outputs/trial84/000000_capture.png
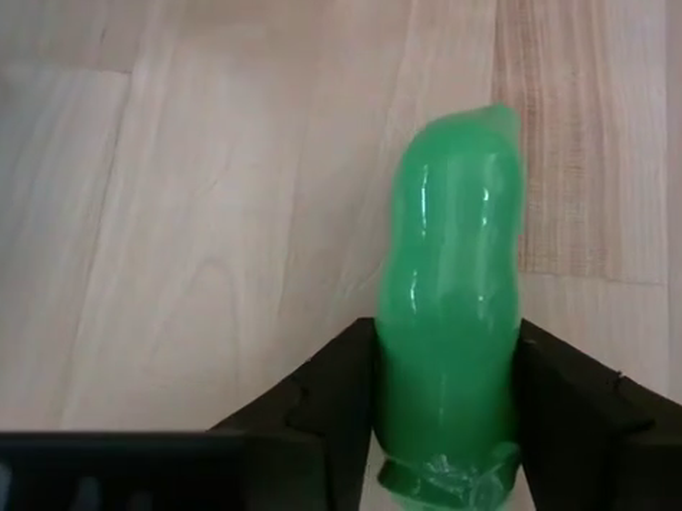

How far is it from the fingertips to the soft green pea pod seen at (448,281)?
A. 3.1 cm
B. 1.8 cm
A
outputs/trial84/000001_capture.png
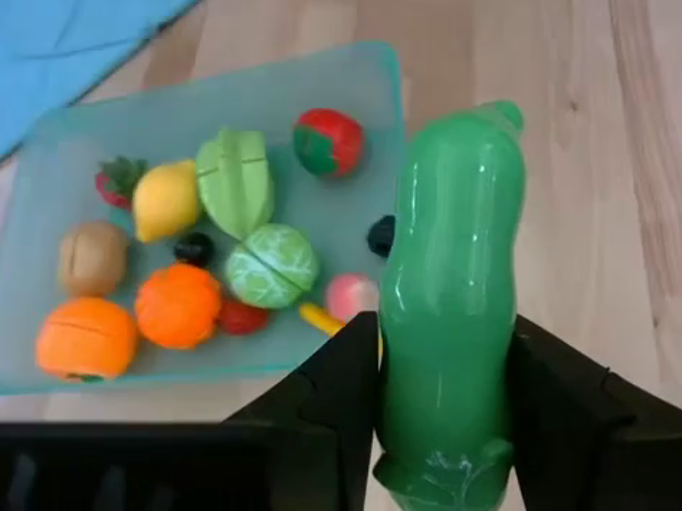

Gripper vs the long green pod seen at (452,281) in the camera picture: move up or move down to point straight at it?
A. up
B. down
A
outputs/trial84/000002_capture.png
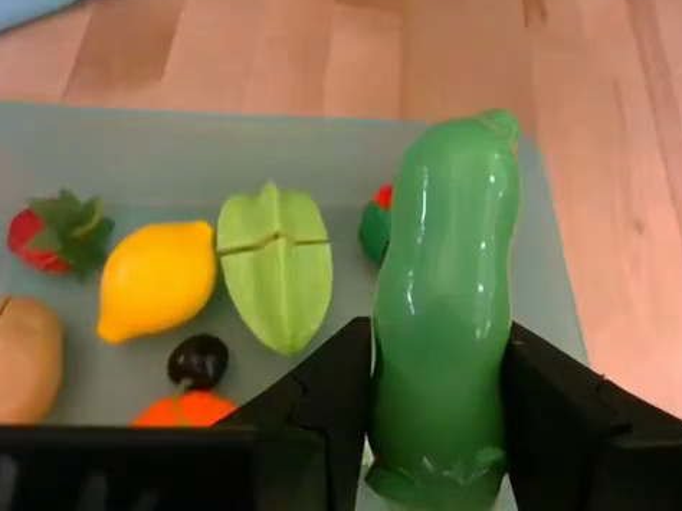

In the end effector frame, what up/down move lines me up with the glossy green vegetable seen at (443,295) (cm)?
Up 2.0 cm.
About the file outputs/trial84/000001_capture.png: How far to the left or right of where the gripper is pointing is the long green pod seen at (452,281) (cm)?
Right 0.2 cm.
